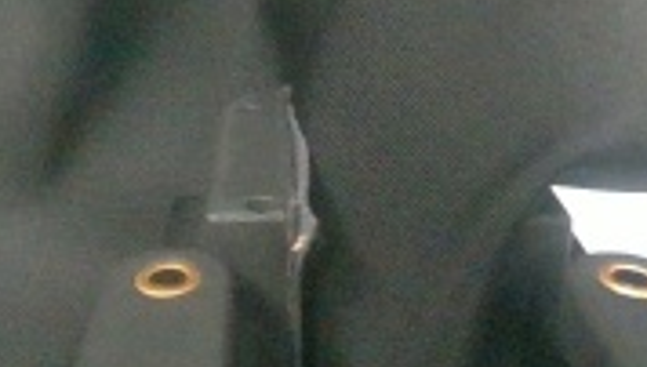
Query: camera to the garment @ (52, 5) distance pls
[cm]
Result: around 15.8cm
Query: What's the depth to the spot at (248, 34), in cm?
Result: around 14.6cm
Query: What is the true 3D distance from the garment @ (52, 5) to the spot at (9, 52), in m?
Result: around 0.013m
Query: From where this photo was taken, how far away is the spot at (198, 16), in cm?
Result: around 15.2cm
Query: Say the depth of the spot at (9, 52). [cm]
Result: around 15.8cm
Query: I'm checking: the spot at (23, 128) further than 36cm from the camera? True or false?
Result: false
